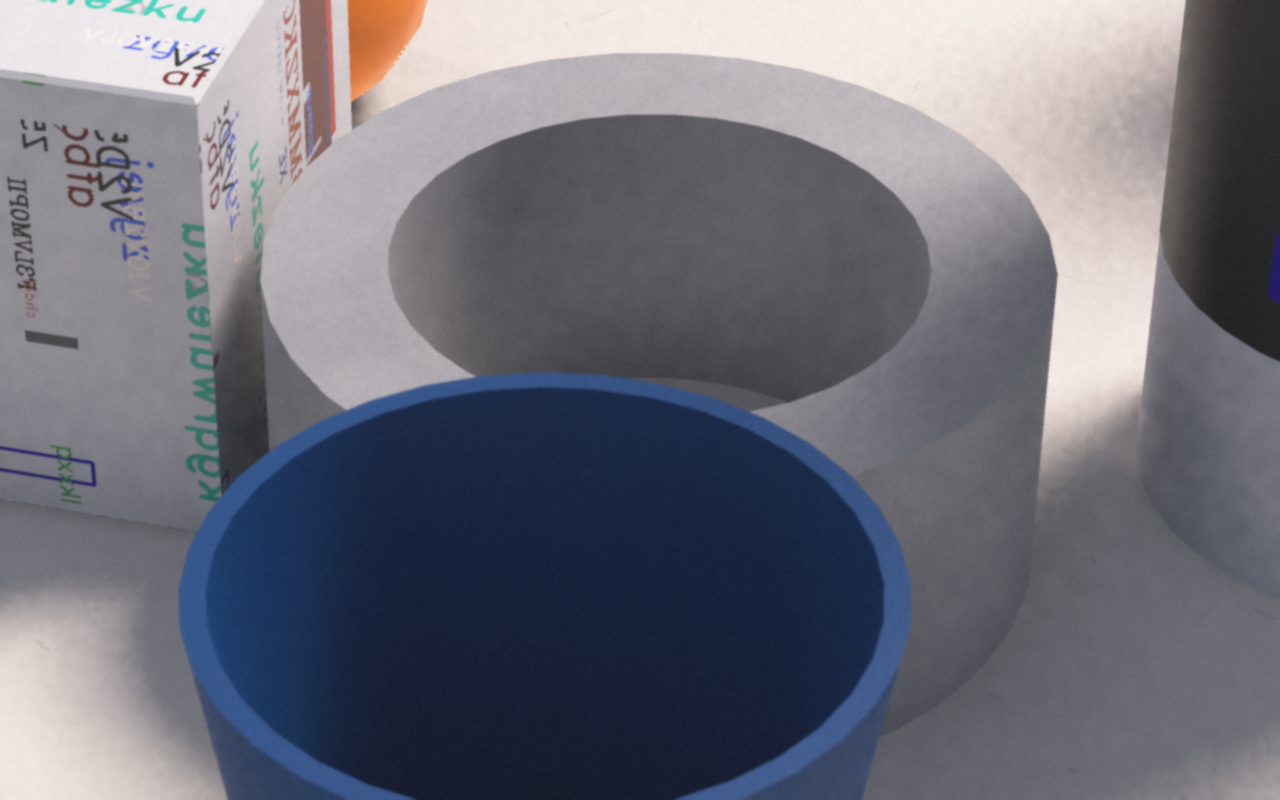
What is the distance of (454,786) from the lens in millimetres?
484

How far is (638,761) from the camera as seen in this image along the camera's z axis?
1.586ft

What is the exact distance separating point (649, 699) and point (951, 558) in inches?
2.41

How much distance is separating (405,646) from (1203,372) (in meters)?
0.137

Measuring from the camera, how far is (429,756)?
481 millimetres

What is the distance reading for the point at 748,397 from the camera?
59.5 centimetres

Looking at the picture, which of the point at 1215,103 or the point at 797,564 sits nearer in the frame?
the point at 797,564

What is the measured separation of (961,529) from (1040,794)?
38 millimetres

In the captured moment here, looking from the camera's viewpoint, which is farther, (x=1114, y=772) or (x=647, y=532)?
(x=1114, y=772)

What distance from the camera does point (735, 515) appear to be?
46.2 centimetres

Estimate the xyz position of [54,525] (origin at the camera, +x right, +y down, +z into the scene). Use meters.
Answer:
(-0.086, 0.018, 0.566)

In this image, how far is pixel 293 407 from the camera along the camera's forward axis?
524 mm

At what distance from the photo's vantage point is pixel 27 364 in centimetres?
55.4

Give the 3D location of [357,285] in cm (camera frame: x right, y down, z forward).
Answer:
(-3.9, -1.6, 53.3)

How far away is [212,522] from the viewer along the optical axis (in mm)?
440

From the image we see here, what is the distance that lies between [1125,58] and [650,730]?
237 mm

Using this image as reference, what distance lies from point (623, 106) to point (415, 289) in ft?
0.139

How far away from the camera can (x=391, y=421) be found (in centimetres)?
45.8

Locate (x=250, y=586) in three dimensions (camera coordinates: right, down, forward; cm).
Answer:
(-4.5, 2.2, 44.6)

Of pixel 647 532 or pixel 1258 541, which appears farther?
pixel 1258 541

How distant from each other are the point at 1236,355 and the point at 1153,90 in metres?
0.137
